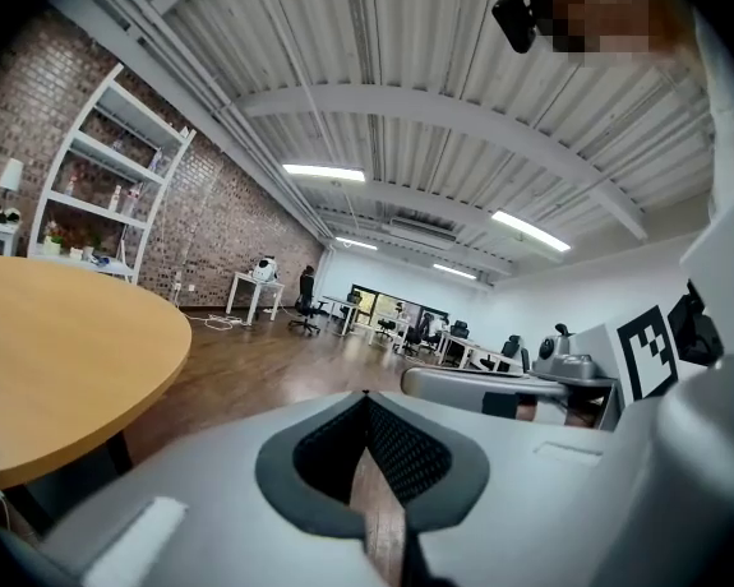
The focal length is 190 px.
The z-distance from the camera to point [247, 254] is three hundred twenty-four centimetres.
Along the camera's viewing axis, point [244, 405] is one hundred ten centimetres out.
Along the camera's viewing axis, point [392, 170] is two hundred sixty-nine centimetres out.
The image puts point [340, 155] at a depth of two hundred sixty centimetres.
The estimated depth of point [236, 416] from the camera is ninety-six centimetres.
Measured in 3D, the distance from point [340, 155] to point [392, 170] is eighty-four centimetres.
